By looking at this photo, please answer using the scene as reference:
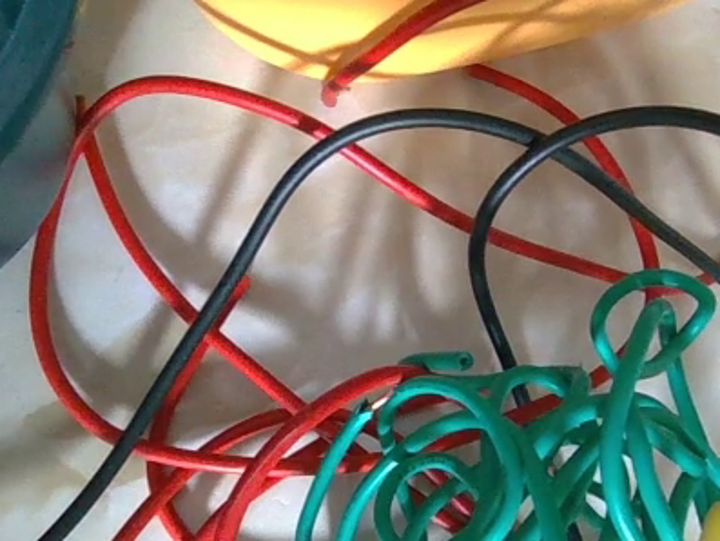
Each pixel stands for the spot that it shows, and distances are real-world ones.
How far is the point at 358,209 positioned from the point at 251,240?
0.03 m

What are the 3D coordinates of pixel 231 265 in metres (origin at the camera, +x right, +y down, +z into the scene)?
(-0.025, -0.001, 0.135)

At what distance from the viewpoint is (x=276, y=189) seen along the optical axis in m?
0.14

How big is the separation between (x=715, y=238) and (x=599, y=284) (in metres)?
0.03

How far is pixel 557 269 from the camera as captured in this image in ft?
0.53

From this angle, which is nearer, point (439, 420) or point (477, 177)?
point (439, 420)

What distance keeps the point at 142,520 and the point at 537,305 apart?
0.09m

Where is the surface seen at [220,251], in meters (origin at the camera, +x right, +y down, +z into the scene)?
(-0.029, -0.004, 0.146)

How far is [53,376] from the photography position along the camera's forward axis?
0.430 ft

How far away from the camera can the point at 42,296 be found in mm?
134

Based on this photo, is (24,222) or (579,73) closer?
(24,222)

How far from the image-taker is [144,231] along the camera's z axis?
14.3 centimetres

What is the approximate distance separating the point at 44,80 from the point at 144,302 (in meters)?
0.07

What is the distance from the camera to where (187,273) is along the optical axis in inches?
5.65

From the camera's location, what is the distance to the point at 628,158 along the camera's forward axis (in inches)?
6.81

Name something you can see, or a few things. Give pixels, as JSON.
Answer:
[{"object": "green cable", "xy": [532, 531]}, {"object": "red cables", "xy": [40, 291]}]

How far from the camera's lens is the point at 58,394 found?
0.429 ft

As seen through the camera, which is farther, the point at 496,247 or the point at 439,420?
the point at 496,247
